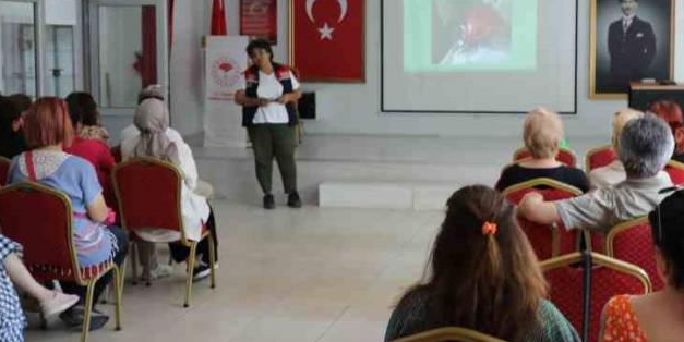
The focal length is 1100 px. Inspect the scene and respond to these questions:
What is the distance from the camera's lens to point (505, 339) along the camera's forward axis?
2409 mm

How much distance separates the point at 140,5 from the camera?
1250cm

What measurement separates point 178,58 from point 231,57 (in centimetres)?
103

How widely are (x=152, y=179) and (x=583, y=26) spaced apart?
28.0ft

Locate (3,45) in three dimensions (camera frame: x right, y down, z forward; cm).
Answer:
(-322, -120, 1072)

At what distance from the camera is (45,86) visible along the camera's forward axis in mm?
11599

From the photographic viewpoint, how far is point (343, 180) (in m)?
10.7

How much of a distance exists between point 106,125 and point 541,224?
8.99 meters

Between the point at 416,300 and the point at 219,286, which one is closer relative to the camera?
the point at 416,300

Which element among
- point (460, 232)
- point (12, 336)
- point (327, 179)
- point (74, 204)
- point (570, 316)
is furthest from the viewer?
point (327, 179)

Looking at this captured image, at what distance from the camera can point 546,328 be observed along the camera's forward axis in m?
2.45

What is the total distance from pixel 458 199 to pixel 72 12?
34.4 ft

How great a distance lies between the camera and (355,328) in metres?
5.58

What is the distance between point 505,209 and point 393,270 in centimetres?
462

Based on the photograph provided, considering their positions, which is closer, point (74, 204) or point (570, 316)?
point (570, 316)

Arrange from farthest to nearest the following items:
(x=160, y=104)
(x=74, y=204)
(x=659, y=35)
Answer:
(x=659, y=35) > (x=160, y=104) > (x=74, y=204)

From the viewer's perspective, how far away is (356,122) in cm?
1406

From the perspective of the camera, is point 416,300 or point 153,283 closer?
point 416,300

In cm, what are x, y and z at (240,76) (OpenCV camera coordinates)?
(-116, -109, 1274)

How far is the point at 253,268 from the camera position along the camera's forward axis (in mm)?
7123

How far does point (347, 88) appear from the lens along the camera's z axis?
1400cm

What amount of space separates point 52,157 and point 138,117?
1434mm

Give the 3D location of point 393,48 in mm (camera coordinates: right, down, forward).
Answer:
(649, -1547, 13850)
